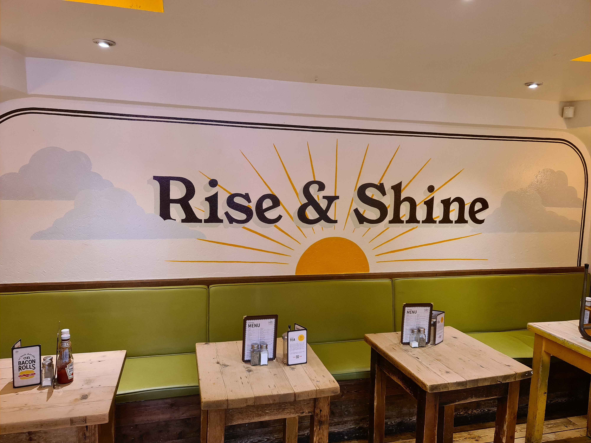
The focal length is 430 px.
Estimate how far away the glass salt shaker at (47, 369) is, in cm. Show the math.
Edge pixels: (47, 355), (47, 387)
Real size ≈ 13.4 cm
Size in the image = 387 − 355 = 32 px
Distance from the camera = focal length × real size / size in the image = 430 × 13.4 / 32 = 180.1 cm
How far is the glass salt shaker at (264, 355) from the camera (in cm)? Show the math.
Edge pixels: (264, 341), (264, 365)
Real size ≈ 11.5 cm
Size in the image = 365 − 341 = 24 px
Distance from the camera = focal length × real size / size in the image = 430 × 11.5 / 24 = 206.0 cm
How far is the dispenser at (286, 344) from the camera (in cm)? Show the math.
Edge pixels: (288, 325), (284, 364)
Real size ≈ 19.6 cm
Size in the image = √((288 − 284)² + (364 − 325)²) = 39 px
Distance from the camera = focal length × real size / size in the image = 430 × 19.6 / 39 = 216.1 cm
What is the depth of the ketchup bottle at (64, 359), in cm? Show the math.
Edge pixels: (65, 328), (64, 383)
Real size ≈ 24.0 cm
Size in the image = √((65 − 64)² + (383 − 328)²) = 55 px
Distance from the camera = focal length × real size / size in the image = 430 × 24.0 / 55 = 187.6 cm
